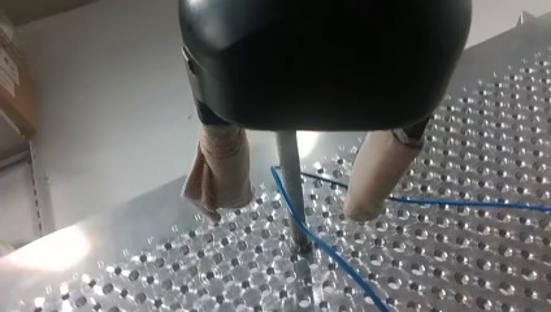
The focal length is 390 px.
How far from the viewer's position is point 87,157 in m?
1.343

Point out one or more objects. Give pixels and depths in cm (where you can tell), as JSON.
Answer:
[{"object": "blue cable", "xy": [328, 252]}, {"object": "thin metal post", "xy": [290, 172], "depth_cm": 22.9}]

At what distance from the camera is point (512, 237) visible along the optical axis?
28.5 cm

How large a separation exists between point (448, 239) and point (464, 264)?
2.0 centimetres

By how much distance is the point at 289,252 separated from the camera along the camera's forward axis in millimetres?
295

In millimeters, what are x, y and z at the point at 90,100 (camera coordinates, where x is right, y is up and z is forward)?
(-733, 261, 1531)

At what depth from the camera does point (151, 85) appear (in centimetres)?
156.8

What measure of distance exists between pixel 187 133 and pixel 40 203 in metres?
0.504

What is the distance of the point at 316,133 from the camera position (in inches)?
14.60

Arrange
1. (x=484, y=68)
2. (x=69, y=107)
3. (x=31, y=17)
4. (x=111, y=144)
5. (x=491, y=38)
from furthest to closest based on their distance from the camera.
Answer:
1. (x=31, y=17)
2. (x=69, y=107)
3. (x=111, y=144)
4. (x=491, y=38)
5. (x=484, y=68)

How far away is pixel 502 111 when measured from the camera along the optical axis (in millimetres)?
364

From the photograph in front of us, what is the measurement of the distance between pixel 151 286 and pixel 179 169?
1.023 m

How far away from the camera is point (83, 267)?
0.307 meters

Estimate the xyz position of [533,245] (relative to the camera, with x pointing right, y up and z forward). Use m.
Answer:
(0.179, -0.054, 0.279)

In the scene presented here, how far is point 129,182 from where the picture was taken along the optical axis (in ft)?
4.147

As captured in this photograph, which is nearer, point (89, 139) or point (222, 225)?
point (222, 225)

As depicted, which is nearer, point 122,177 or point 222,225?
point 222,225

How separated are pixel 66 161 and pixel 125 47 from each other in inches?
26.11
